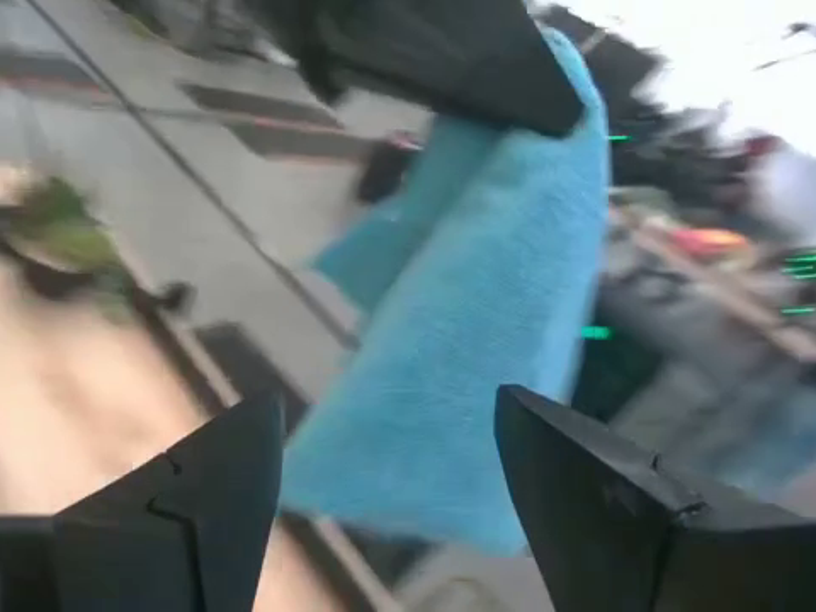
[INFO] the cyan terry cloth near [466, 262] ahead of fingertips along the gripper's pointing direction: 62 millimetres
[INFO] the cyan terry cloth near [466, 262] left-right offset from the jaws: 27 millimetres to the right
